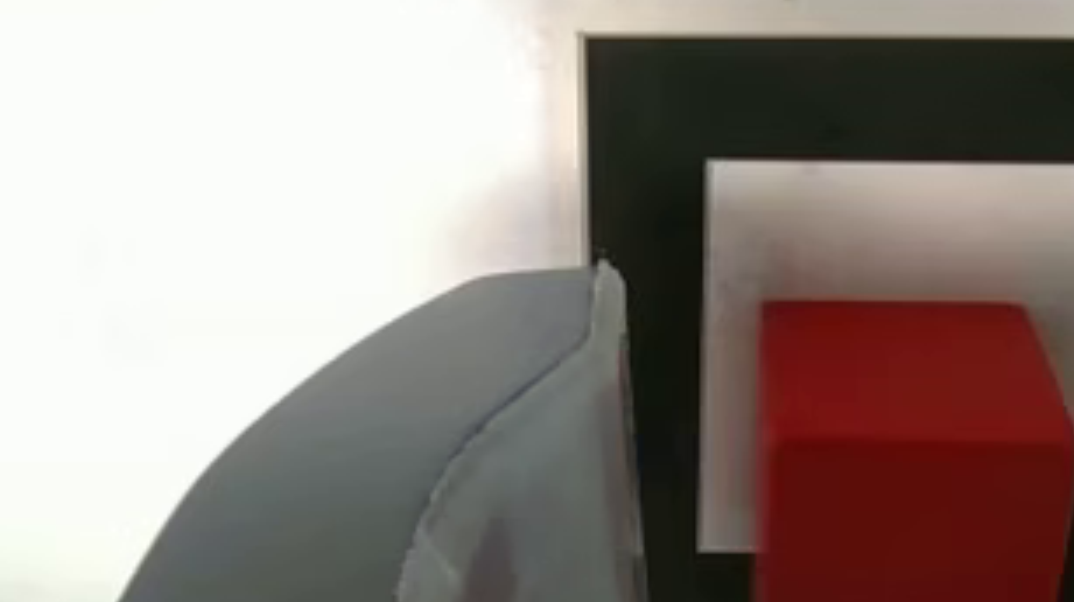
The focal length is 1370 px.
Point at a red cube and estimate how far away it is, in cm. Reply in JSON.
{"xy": [914, 432], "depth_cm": 17.7}
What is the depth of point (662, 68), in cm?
19.2
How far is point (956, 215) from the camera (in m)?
0.200
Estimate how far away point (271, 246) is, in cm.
21.0
